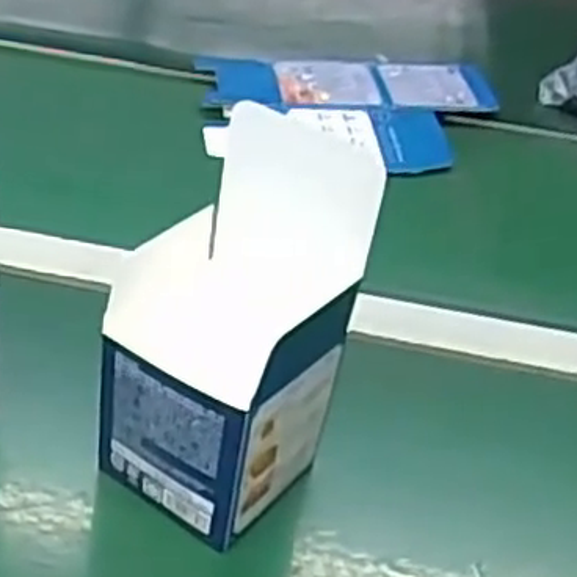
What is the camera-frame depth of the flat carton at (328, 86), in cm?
82.6
